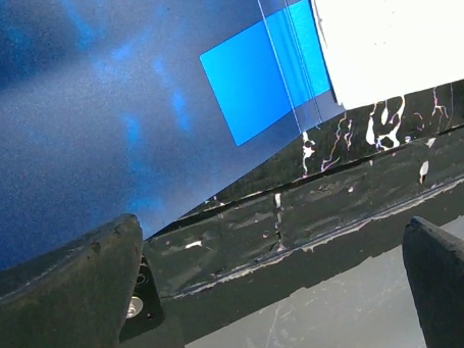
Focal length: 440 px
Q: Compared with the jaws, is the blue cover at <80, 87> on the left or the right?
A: Left.
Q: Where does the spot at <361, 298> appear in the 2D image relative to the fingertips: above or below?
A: Below.
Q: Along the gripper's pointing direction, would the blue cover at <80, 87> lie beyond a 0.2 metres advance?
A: No.
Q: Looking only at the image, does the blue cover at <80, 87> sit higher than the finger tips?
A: Yes.
